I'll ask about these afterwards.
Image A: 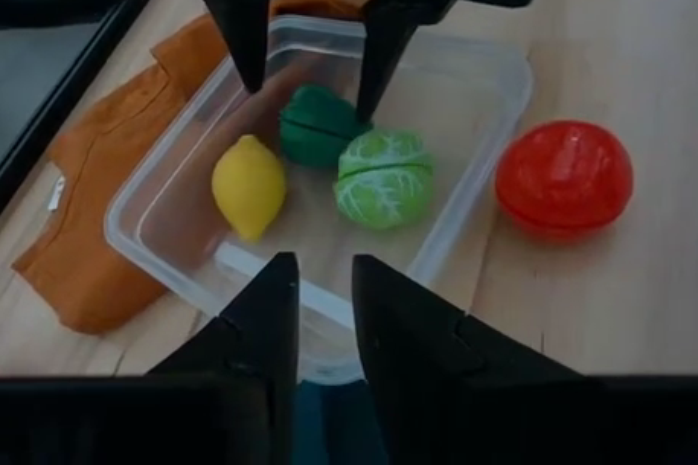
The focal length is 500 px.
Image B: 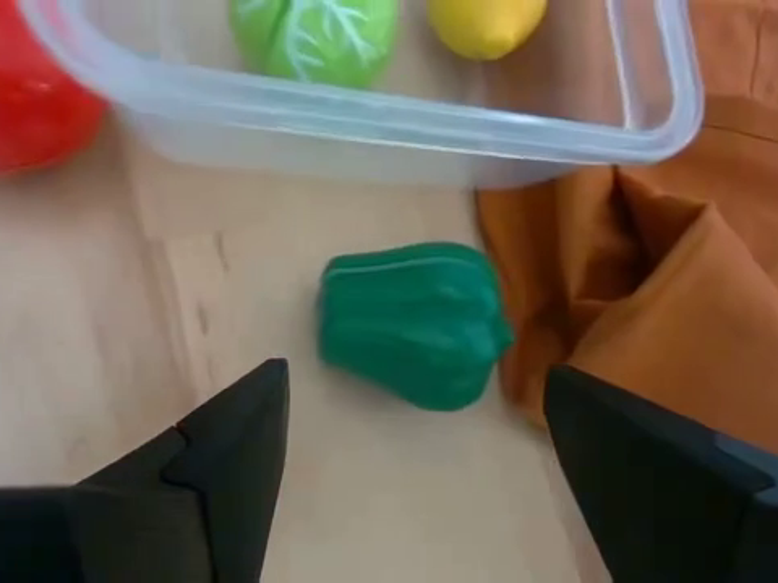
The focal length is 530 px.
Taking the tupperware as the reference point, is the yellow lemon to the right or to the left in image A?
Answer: left
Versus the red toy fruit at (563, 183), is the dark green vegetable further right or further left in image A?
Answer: left
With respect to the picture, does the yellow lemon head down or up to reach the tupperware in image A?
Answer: up
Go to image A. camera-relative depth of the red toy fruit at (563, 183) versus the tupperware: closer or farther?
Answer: closer
